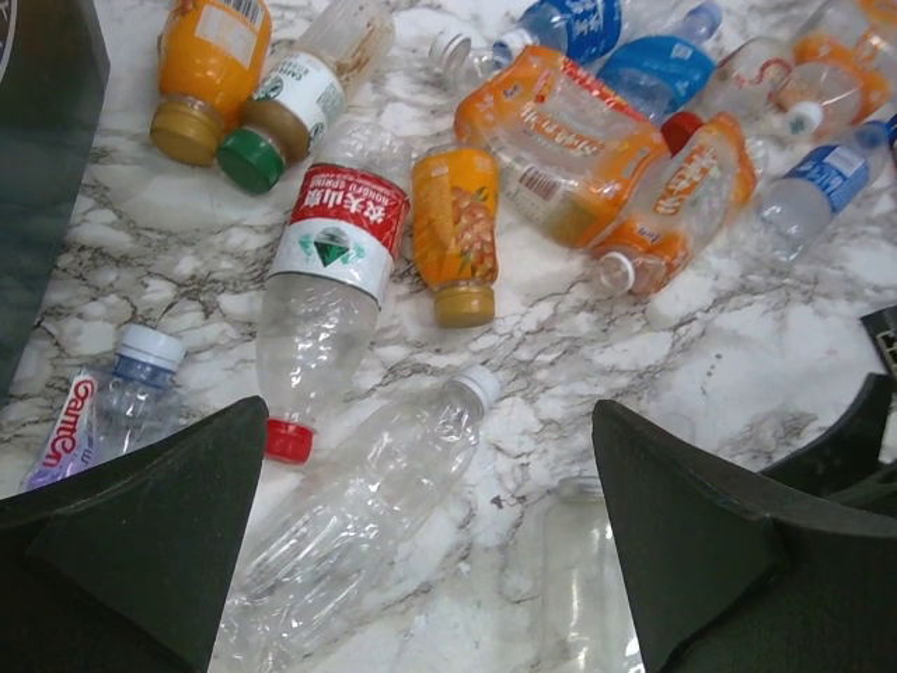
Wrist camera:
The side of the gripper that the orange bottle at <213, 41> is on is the left.
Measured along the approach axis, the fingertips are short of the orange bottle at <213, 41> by 28.5cm.
